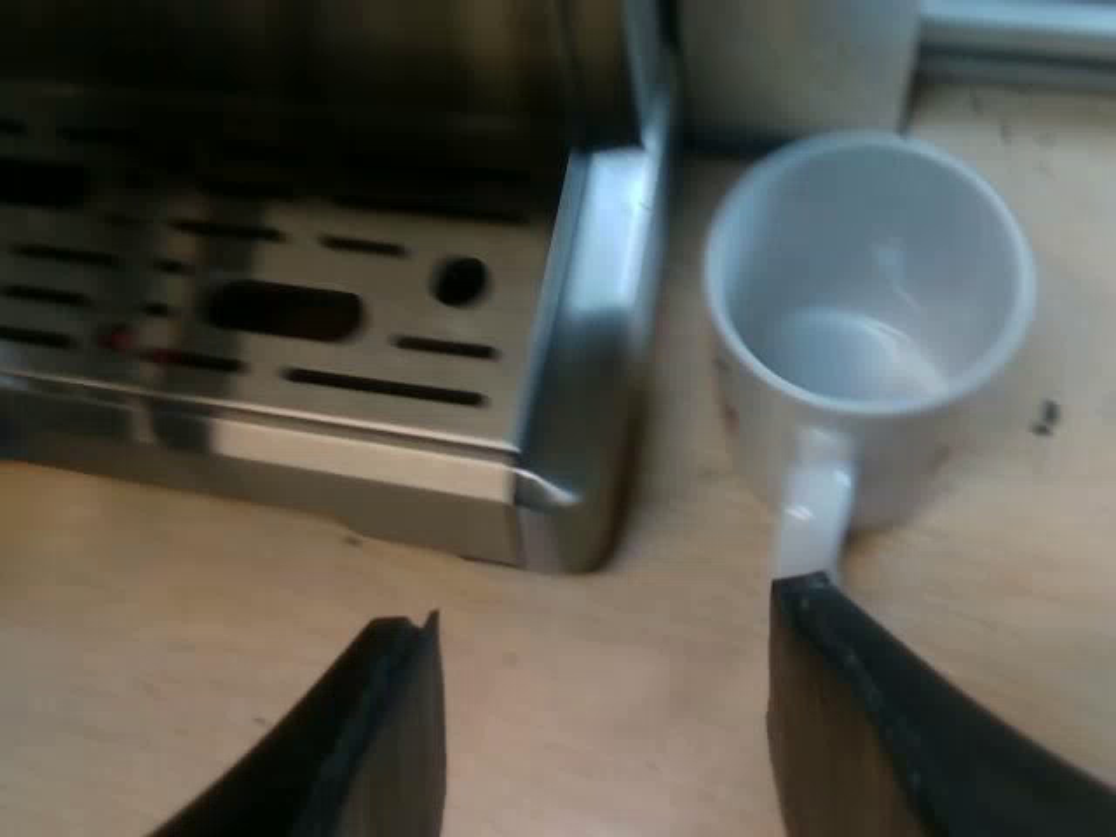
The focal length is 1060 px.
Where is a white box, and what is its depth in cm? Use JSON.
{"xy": [792, 61], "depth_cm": 36.1}
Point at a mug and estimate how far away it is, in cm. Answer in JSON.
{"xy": [865, 297], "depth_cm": 35.4}
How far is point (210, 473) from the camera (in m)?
0.348
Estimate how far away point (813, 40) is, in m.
0.351
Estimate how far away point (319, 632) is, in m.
0.360
